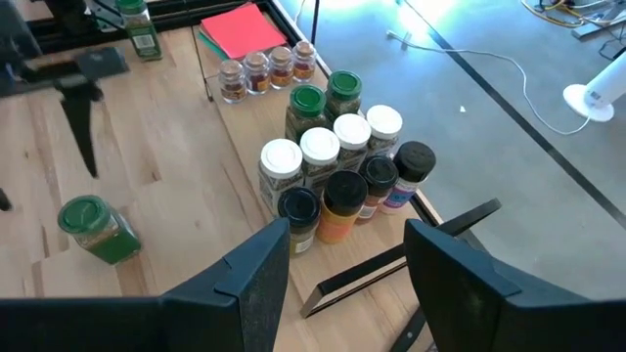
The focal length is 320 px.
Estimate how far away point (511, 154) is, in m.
1.659
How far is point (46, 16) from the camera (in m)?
0.600
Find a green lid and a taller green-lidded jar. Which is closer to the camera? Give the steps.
Green lid: at (307, 99), depth ≈ 38.7 cm
Taller green-lidded jar: at (90, 220), depth ≈ 32.4 cm
Comparison: 32.4 < 38.7
Closer: taller green-lidded jar
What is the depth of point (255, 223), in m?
0.458
